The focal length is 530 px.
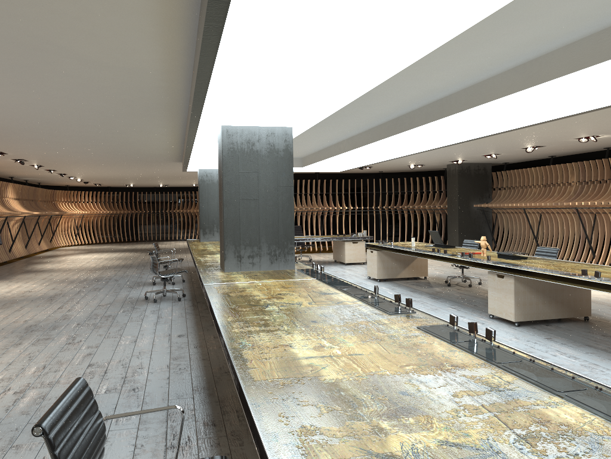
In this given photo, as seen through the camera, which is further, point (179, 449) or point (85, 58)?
point (85, 58)

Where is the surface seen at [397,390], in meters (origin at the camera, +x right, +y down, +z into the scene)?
(0.38, 0.70, 2.18)

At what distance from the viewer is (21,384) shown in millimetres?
4647

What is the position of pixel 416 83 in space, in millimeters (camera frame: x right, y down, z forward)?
(1141, -1404, 5454)

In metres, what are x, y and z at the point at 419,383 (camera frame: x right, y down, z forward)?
(0.49, 0.70, 2.26)

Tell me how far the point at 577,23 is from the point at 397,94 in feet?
7.82

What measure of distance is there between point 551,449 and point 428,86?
4.50m

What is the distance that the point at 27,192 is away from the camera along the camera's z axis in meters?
19.3

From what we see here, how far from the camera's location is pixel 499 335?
6.13 metres

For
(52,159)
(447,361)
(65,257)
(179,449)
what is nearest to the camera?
(447,361)

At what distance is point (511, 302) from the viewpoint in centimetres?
660

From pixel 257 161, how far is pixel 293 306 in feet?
9.34

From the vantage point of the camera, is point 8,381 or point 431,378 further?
point 8,381

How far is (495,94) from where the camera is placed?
516 cm

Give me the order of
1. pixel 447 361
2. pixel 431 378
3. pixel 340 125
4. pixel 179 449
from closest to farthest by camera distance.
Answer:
1. pixel 431 378
2. pixel 447 361
3. pixel 179 449
4. pixel 340 125

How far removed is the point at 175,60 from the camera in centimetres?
450

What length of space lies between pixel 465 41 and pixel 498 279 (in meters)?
3.74

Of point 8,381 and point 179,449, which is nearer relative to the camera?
point 179,449

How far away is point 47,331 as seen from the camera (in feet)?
22.0

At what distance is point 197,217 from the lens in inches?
1056

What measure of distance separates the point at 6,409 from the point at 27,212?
46.0ft

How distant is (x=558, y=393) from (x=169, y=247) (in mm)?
21459

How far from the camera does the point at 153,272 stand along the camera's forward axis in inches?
362
